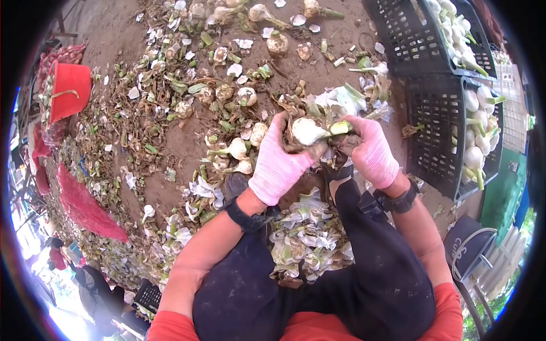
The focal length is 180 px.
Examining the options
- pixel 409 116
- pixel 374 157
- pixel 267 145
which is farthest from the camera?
pixel 409 116

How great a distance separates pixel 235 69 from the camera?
1.249 ft

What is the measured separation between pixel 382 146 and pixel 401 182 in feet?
0.203

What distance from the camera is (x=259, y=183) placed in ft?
0.778

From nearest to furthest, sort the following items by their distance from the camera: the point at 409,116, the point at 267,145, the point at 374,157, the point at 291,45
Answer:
the point at 374,157
the point at 267,145
the point at 291,45
the point at 409,116

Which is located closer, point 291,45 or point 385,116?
point 291,45

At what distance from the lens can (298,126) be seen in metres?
0.239

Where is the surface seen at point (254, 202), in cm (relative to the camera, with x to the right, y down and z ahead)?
(-2.7, 4.7, 23.8)

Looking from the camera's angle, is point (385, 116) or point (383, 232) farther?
point (385, 116)

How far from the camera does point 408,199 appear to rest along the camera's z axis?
199 mm

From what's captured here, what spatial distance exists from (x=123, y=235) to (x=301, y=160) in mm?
966

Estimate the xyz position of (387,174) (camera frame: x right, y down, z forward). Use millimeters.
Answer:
(153, 8, 202)

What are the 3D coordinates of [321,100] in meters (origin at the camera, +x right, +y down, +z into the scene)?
(0.113, -0.163, 0.387)

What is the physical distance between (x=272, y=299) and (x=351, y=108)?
0.429m

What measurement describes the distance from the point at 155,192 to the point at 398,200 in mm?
697

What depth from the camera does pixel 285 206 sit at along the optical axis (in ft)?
1.675

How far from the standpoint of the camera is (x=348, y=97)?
38.7cm

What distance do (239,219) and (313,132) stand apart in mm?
163

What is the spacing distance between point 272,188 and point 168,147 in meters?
0.414

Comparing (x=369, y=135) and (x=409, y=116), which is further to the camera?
(x=409, y=116)

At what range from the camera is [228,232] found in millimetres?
249

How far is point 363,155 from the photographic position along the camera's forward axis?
20.7 cm

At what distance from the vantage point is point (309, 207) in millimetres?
478
